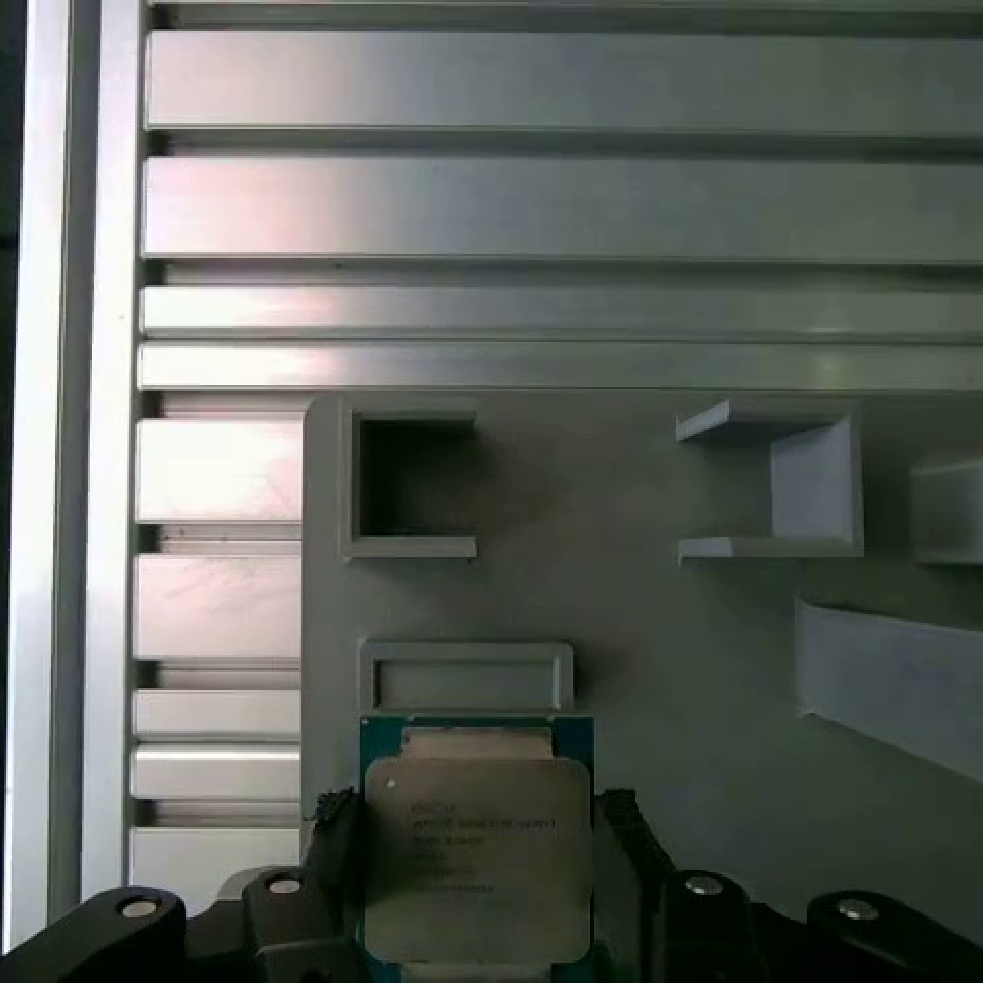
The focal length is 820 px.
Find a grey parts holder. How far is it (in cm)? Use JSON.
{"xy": [809, 435], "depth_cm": 21.1}
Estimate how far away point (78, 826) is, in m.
0.237
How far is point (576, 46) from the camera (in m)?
0.246
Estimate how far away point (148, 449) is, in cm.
24.0
